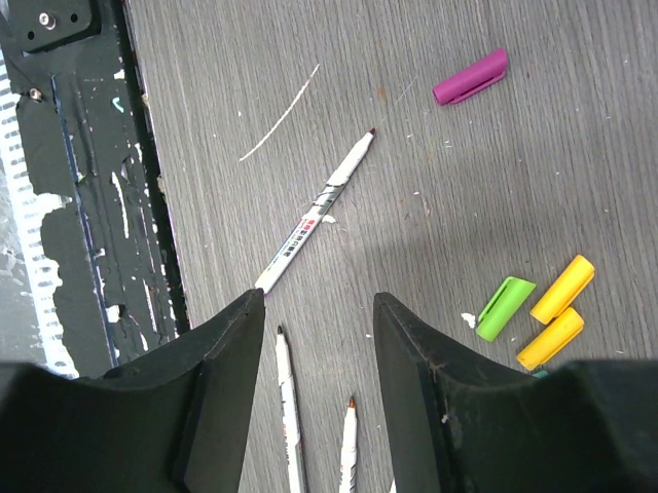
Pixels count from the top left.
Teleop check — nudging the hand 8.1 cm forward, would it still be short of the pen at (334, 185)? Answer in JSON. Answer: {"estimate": true}
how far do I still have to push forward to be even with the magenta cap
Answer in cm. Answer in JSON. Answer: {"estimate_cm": 13.6}
